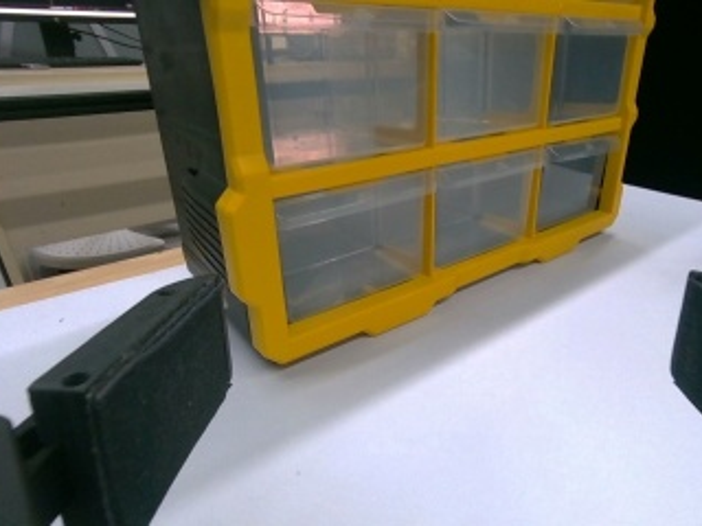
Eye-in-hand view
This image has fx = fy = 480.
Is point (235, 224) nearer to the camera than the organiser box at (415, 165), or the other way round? Pretty sure it's point (235, 224).
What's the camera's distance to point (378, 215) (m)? About 0.307 m.
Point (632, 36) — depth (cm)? Somewhere near 39.1 cm.
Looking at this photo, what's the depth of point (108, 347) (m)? 0.071 m, roughly.
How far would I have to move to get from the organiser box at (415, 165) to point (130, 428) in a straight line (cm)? 26.1 cm or so.
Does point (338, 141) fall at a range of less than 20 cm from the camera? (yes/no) No.
